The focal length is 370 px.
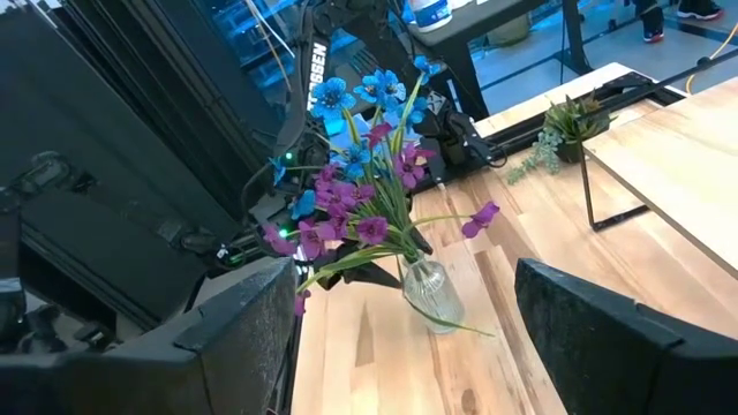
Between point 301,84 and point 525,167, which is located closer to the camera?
point 301,84

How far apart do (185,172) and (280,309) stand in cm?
278.5

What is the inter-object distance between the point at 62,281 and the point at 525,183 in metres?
2.605

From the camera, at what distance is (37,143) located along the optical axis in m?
1.862

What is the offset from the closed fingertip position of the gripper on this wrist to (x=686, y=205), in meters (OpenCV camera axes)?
(0.266, -0.020, 0.219)

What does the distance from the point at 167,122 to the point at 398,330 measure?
2489 mm

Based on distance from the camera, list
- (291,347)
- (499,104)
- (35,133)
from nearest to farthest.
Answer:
1. (291,347)
2. (35,133)
3. (499,104)

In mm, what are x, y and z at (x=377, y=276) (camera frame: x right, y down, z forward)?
(2, 86, 469)

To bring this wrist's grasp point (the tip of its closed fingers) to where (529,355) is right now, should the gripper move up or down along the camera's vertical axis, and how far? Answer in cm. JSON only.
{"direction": "down", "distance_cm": 15.6}

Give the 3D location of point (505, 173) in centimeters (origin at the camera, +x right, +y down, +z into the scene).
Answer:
(24.6, -6.5, 71.1)

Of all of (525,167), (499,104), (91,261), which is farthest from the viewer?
(499,104)

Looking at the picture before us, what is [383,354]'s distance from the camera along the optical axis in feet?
1.737

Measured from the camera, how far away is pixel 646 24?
2.433 meters

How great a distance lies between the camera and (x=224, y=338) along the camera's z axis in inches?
2.54

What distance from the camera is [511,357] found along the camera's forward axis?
0.447 metres

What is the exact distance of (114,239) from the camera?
216.3cm

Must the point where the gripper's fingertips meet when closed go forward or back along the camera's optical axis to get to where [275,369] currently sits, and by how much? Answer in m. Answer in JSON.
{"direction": "back", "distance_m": 0.020}

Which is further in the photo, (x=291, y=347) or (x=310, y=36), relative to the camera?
(x=291, y=347)

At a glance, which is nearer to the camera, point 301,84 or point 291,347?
point 301,84

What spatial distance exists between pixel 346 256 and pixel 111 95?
7.855 ft

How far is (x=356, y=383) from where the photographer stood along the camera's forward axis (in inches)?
20.20

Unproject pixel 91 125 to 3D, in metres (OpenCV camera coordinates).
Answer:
(-1.597, -0.464, 2.068)

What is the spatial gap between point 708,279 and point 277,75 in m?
3.655

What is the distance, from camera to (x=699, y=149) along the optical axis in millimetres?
369

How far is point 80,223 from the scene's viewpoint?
6.623 feet

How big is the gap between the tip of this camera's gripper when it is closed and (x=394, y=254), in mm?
315

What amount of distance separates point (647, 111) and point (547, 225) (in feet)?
0.992
